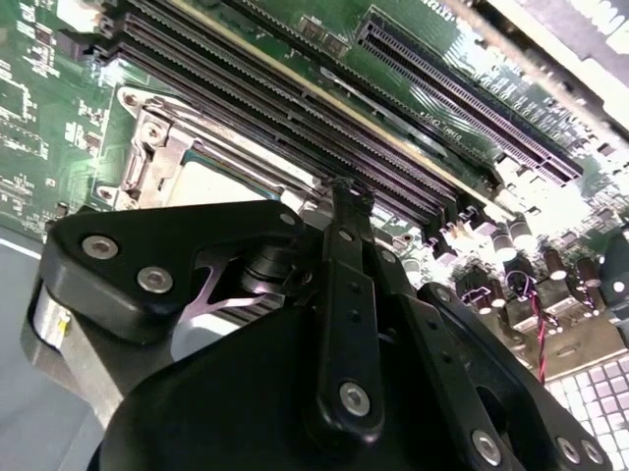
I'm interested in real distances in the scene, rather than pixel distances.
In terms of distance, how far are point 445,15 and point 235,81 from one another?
69mm

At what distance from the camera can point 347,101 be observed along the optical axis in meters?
0.130

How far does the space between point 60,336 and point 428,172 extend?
12.3cm

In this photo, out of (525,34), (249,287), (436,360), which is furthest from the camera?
(249,287)

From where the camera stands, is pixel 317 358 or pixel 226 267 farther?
pixel 226 267

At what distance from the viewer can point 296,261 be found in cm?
11.0

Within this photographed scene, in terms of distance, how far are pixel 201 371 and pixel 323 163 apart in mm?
102

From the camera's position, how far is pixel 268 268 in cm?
10.7

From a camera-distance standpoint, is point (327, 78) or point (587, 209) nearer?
point (327, 78)

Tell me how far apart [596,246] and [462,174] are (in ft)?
0.251

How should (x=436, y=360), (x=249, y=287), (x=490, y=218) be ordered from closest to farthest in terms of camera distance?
(x=436, y=360) < (x=249, y=287) < (x=490, y=218)

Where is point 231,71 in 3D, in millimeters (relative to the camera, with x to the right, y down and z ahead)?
(-27, -54, 129)

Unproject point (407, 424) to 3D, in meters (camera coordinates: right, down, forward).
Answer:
(0.017, 0.035, 0.071)

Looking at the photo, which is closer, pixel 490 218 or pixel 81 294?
pixel 81 294

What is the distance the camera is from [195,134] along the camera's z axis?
5.79 inches

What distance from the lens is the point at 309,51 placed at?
0.406 ft

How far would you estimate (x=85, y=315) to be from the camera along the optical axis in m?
0.071

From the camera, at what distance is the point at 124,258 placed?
0.239ft

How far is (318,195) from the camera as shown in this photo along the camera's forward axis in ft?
0.531

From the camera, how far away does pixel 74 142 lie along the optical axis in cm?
16.3

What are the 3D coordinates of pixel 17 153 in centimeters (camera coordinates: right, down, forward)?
(-13.1, -3.6, 17.1)

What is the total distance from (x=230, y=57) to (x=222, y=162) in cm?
4.1

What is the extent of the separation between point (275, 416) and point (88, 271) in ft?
0.132
